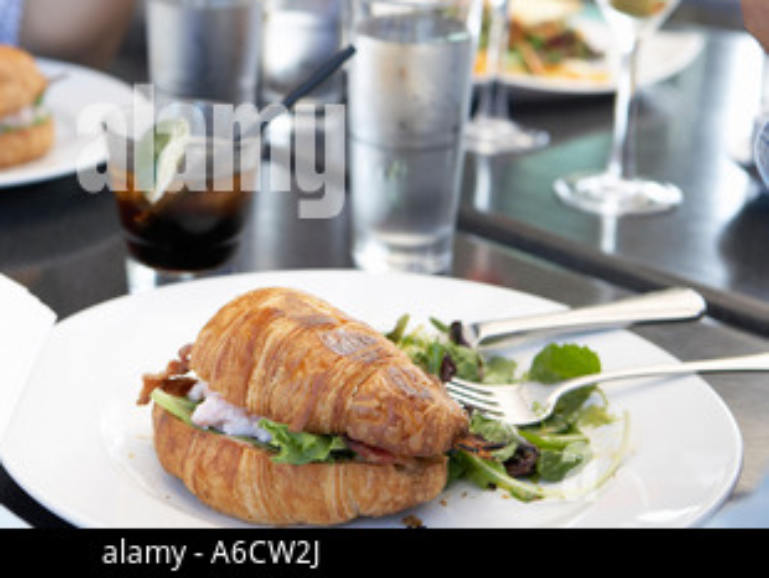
is the croissant sandwich at (301, 415) further away than 30 cm from cam
A: No
B: Yes
B

is the martini glass at (636, 6) further away than 50 cm from cam
A: Yes
B: No
A

is the water glass at (408, 117) further away than 40 cm from cam
A: No
B: Yes
B

is point (1, 3) further away than 300 cm from cam
A: No
B: Yes
A

is point (708, 174) further away than 50 cm from cam
A: Yes
B: No
A

is point (28, 26) further away than 70 cm from cam
A: Yes
B: No
A

The martini glass at (636, 6) from the water glass at (408, 117), distance?
A: 18.8 cm
B: 74.5 cm
C: 29.8 cm
D: 47.1 cm
A

